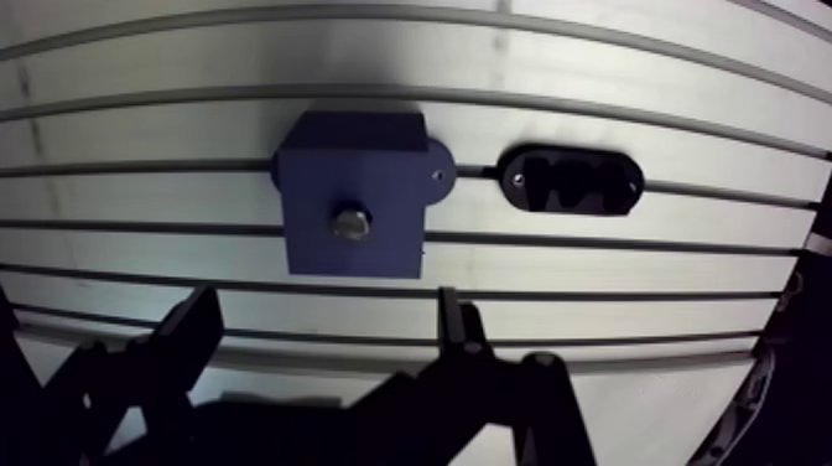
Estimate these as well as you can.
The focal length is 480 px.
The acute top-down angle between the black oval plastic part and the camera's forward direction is 90°.
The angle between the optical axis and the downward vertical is 30°.
